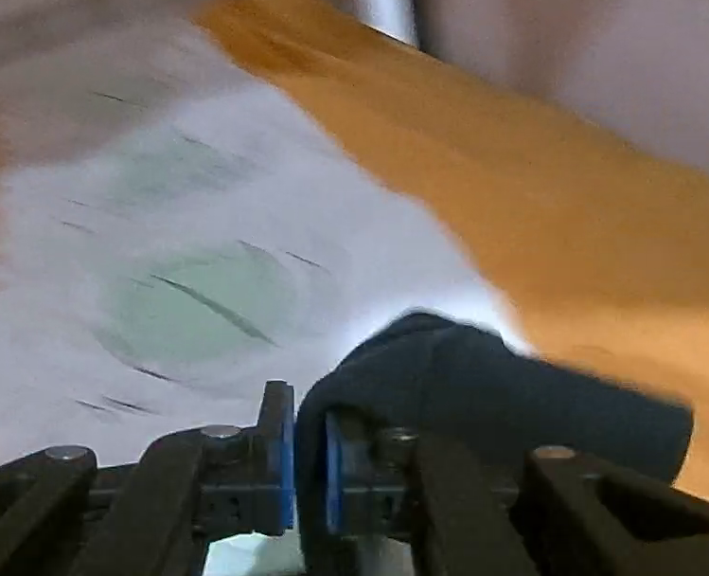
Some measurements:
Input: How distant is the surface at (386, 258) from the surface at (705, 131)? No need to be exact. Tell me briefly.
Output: Just about 24 centimetres.
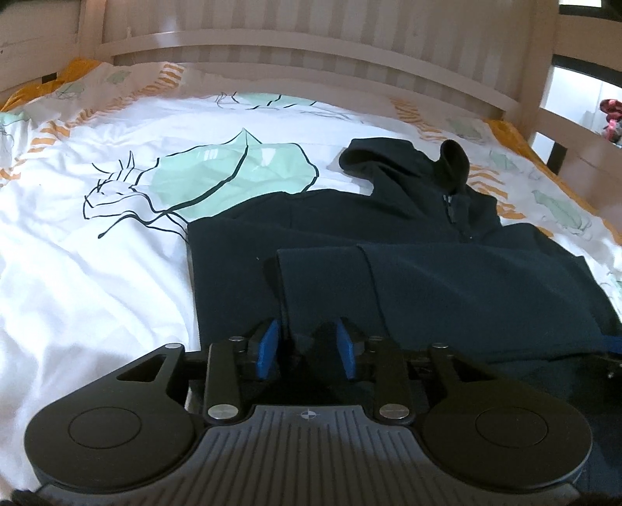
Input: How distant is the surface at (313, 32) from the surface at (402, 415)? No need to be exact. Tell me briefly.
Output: Just about 114 centimetres.
